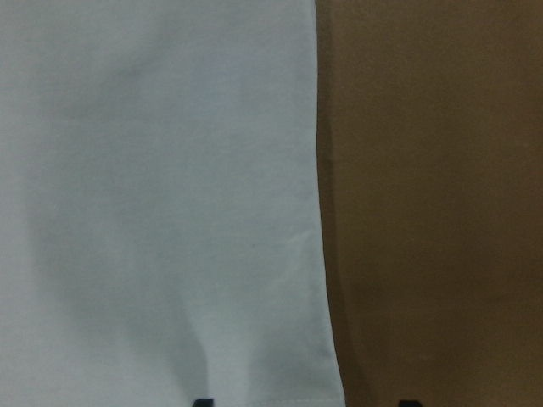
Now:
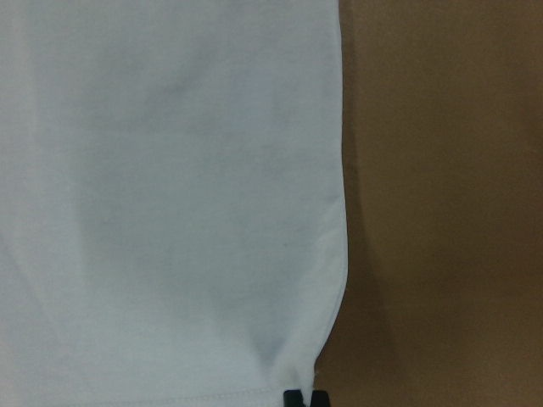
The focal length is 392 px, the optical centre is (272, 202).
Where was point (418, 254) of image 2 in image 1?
[399, 257]
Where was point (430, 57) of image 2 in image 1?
[412, 42]
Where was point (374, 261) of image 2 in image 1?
[351, 264]
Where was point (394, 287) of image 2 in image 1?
[372, 292]
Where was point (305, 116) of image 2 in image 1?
[276, 104]
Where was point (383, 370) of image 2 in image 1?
[360, 384]
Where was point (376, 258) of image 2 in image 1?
[353, 261]
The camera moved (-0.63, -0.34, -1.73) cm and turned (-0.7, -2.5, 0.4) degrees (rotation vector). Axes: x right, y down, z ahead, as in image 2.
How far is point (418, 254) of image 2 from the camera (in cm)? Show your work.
In image 1: (399, 257)
Lens distortion: small
Without the rotation = (399, 257) rotated by (0.7, 2.5, -0.4) degrees = (418, 252)
Shift in y = 252 - 254 = -2 px, too small to triangulate
Depth by eye ≈ 17.5 cm
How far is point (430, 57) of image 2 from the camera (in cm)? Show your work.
In image 1: (412, 42)
Lens distortion: small
Without the rotation = (412, 42) rotated by (0.7, 2.5, -0.4) degrees = (431, 33)
Shift in y = 33 - 57 = -24 px
Pixels from centre = 33 - 202 = -169 px
Depth = (focal length * move down - pixels from centre * move ahead) / shift = (392 * (-0.34) - (-169) * (-1.73)) / (-24) = (-133.28 - 292.37) / (-24) = -425.65 / (-24) = 17.7 cm
